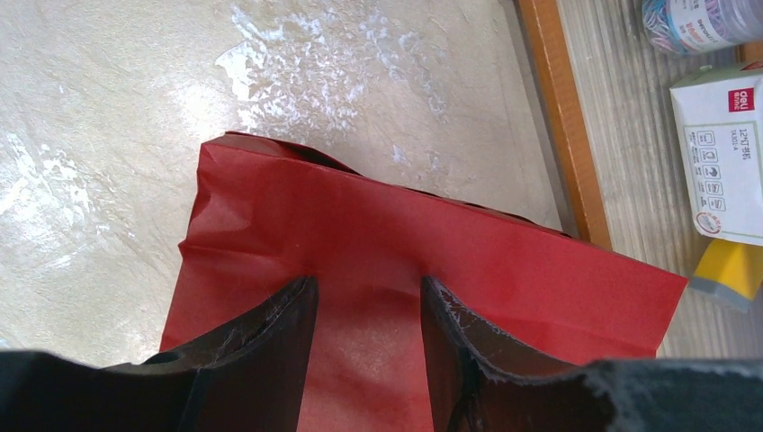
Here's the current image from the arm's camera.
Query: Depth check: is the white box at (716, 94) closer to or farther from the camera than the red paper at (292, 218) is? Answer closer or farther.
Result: farther
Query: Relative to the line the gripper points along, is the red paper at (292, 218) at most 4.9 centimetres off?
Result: yes
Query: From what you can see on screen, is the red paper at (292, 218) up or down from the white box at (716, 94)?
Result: down
